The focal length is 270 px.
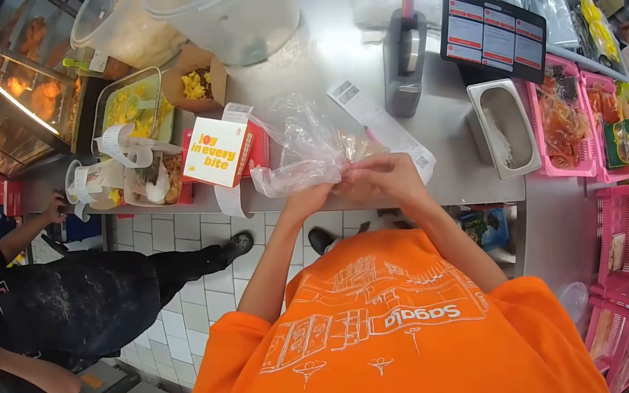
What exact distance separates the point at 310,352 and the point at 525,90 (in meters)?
0.665

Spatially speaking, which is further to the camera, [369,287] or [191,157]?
[191,157]

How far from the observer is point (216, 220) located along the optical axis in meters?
1.411

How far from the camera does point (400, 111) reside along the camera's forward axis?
0.475 metres

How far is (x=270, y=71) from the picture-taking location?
54.0cm

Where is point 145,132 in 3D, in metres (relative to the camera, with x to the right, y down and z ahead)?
(-0.418, -0.152, 0.556)

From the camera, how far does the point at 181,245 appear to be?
1.419 meters

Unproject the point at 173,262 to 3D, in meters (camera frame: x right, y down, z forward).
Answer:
(-0.652, 0.301, 1.091)

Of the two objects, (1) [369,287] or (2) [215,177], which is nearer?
(1) [369,287]

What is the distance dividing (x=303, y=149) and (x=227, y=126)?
0.151 m

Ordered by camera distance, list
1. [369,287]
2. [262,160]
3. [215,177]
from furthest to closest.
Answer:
[262,160]
[215,177]
[369,287]

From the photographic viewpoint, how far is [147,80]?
1.816 ft

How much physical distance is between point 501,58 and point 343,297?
528 millimetres

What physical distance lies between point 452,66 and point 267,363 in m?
0.663

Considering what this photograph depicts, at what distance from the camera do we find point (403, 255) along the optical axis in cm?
36.5

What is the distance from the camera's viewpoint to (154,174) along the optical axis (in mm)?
494

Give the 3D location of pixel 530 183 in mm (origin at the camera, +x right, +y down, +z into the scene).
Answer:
(457, -27, 442)

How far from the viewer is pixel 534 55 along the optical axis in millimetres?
363

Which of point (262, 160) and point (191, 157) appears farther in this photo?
point (262, 160)

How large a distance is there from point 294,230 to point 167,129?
0.402 meters

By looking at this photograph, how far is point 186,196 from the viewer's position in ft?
1.730

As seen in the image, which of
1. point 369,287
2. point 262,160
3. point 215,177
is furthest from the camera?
point 262,160

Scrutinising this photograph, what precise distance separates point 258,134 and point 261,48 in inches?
8.90
